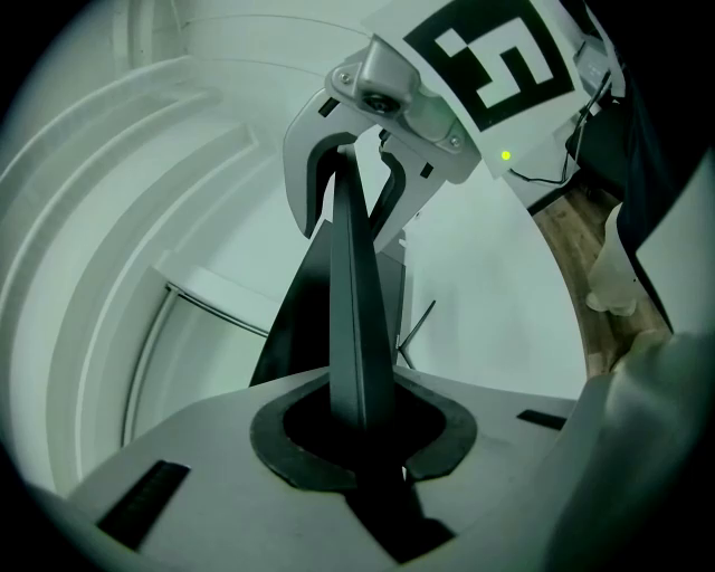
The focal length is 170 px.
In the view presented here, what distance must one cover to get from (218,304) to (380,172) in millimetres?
1098

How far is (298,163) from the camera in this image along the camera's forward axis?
0.103 metres

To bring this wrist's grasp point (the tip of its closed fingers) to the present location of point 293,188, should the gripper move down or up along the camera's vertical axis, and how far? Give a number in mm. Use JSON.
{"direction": "up", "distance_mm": 130}

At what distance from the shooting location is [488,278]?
0.445m

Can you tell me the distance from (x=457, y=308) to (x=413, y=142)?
1.772ft

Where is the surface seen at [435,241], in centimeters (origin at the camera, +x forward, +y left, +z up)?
(76.1, -37.1, 21.3)

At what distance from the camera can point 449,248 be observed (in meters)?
0.654

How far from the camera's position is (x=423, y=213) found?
95.8cm

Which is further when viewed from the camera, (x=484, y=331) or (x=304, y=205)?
(x=484, y=331)

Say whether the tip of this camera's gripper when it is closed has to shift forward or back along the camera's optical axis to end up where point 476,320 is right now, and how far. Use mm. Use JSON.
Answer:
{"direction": "forward", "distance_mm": 323}

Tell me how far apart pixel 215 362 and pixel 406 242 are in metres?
1.190

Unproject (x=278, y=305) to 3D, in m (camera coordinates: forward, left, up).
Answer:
(0.614, 0.305, -0.076)

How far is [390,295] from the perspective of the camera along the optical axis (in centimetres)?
60.2

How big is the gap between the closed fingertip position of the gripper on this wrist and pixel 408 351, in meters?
0.584

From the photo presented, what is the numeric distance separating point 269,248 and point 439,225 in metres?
0.816

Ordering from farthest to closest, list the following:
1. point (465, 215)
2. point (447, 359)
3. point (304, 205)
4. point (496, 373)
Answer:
point (465, 215) > point (447, 359) > point (496, 373) > point (304, 205)

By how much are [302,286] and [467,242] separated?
0.606m

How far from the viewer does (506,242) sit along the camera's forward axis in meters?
0.420

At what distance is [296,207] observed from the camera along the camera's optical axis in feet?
0.422

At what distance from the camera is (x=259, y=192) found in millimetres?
762

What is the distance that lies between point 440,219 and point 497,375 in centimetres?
73.7

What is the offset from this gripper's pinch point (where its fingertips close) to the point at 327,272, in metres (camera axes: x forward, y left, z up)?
(0.372, 0.095, 0.093)

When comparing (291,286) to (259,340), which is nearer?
(291,286)

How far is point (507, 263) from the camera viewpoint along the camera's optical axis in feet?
1.312

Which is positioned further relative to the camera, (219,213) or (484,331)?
(219,213)

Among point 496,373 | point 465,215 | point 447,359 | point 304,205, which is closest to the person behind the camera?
point 304,205

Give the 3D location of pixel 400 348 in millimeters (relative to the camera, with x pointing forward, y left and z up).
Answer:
(637, -168, -246)
